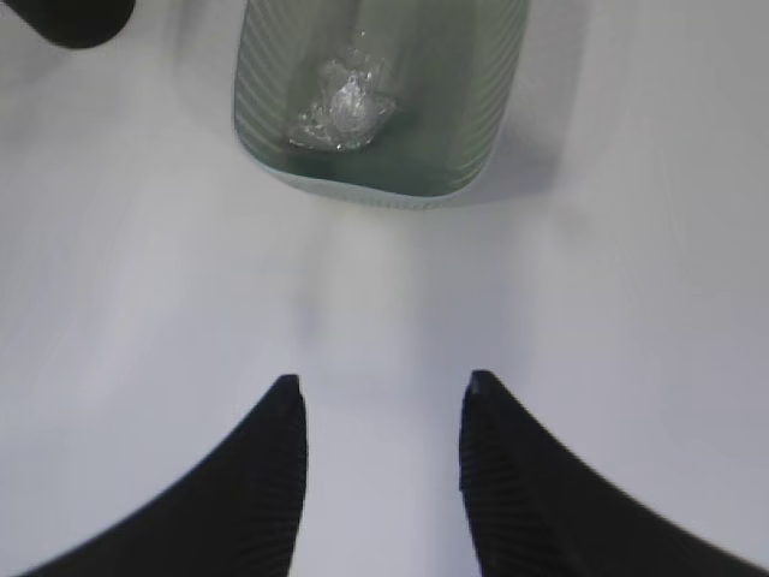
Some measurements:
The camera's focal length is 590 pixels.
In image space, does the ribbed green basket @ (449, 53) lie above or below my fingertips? above
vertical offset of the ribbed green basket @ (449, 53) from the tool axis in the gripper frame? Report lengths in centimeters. 3.6 up
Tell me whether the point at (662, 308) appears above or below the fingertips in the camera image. above
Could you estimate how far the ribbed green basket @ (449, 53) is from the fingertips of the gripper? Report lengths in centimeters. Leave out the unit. 35.0
